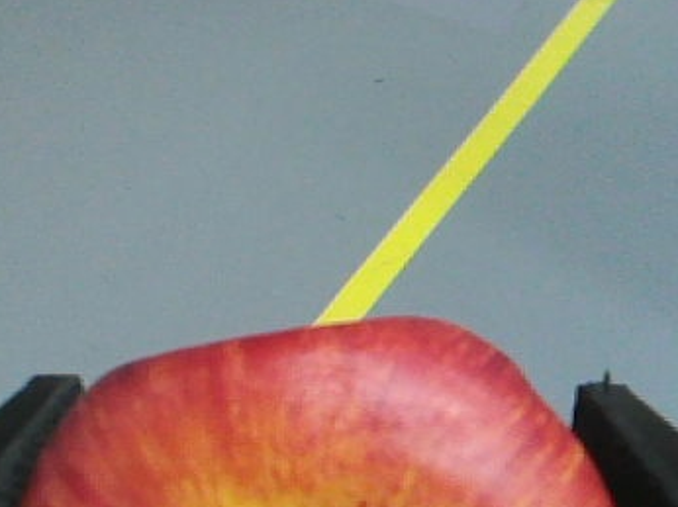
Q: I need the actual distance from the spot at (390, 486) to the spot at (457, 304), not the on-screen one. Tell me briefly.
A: approx 1.29 m
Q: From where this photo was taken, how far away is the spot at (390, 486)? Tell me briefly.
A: Close to 0.09 m.
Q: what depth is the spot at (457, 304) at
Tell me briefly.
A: Close to 1.37 m.
